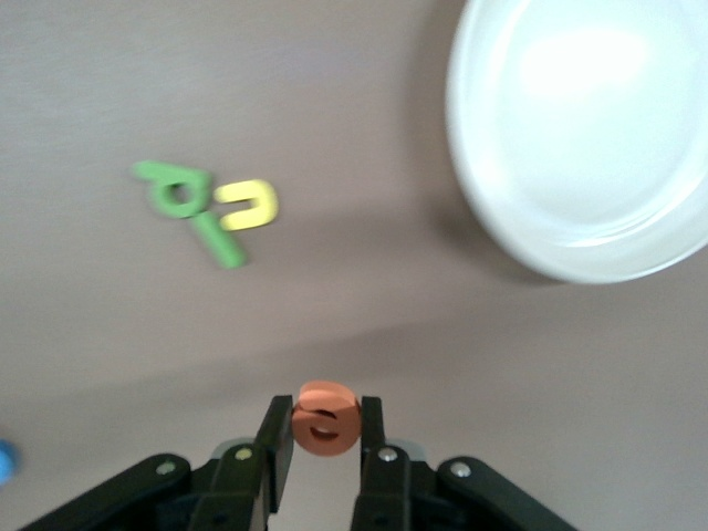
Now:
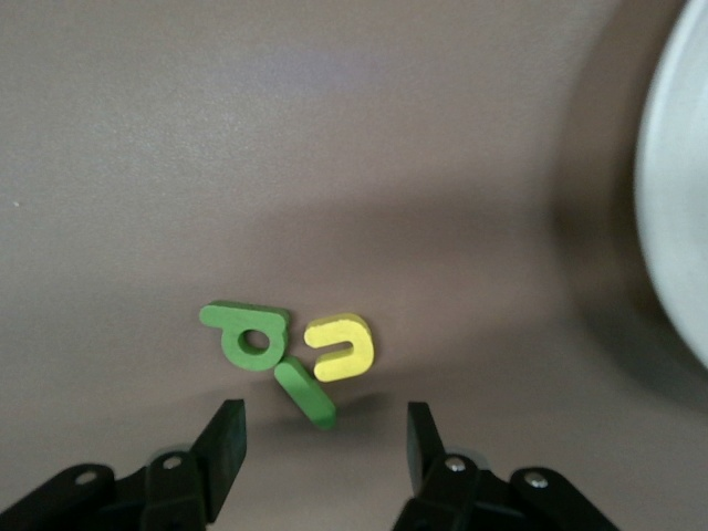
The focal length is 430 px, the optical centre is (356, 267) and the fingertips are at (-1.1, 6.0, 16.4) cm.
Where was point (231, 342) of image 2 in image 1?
[160, 192]
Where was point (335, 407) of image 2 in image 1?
[238, 254]
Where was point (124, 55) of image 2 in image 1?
out of view
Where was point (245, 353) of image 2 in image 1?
[170, 202]
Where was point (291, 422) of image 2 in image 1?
[202, 264]
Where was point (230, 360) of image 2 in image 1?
[159, 206]
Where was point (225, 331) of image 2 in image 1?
[156, 182]
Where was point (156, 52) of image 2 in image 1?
out of view
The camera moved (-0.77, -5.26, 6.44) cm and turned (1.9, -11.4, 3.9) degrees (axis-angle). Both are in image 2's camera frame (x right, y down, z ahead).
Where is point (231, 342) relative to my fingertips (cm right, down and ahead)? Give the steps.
Match in image 1: (160, 192)
Lens distortion: small
With the camera's turn undone = (160, 192) rotated by (-1.9, 11.4, -3.9) degrees = (253, 221)
Parallax in y = 221 - 342 = -121 px
Pixels from centre = 221 - 267 = -46 px
Depth = (focal length * move down - pixels from centre * move ahead) / parallax = (430 * (-5.26) - (-46) * 6.44) / (-121) = (-2261.8 - (-296.24)) / (-121) = -1965.56 / (-121) = 16.2 cm
Right of the camera = (x - centre x) * depth / focal length = (231 - 356) * 16.2 / 430 = -4.7 cm
Down from the camera = (y - centre y) * depth / focal length = (342 - 267) * 16.2 / 430 = 2.8 cm
Offset = (right, down, depth) - fingertips = (-4.7, 2.8, 16.2) - (-1.1, 6.0, 16.4) = (-3.6, -3.2, -0.2) cm
Between the fingers? no
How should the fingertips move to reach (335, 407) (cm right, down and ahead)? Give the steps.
Match in image 1: (238, 254)
Lens distortion: small
With the camera's turn undone = (238, 254) rotated by (-1.9, 11.4, -3.9) degrees = (326, 273)
Parallax in y = 273 - 407 = -134 px
Pixels from centre = 273 - 267 = 6 px
Depth = (focal length * move down - pixels from centre * move ahead) / parallax = (430 * (-5.26) - 6 * 6.44) / (-134) = (-2261.8 - 38.64) / (-134) = -2300.44 / (-134) = 17.2 cm
Right of the camera = (x - centre x) * depth / focal length = (335 - 356) * 17.2 / 430 = -0.8 cm
Down from the camera = (y - centre y) * depth / focal length = (407 - 267) * 17.2 / 430 = 5.6 cm
Offset = (right, down, depth) - fingertips = (-0.8, 5.6, 17.2) - (-1.1, 6.0, 16.4) = (0.3, -0.4, 0.8) cm
Between the fingers? maybe
